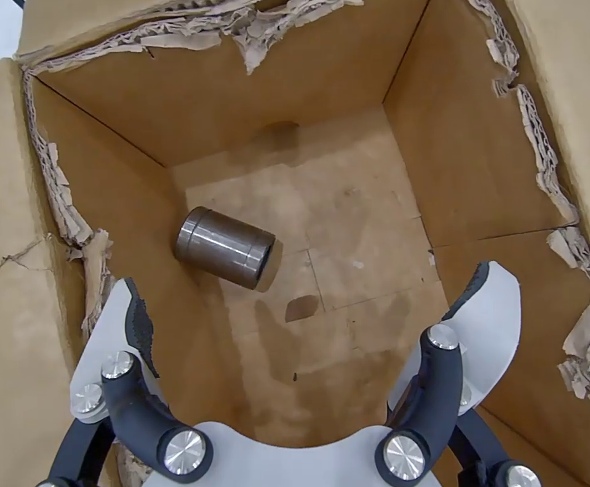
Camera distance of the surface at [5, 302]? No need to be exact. 0.13 metres from the camera.
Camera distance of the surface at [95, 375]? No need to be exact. 0.08 metres from the camera.
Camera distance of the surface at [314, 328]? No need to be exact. 0.28 metres from the camera.
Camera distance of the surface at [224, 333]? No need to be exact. 0.28 metres from the camera.
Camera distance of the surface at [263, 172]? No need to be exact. 0.29 metres from the camera.
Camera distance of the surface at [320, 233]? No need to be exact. 0.28 metres from the camera.
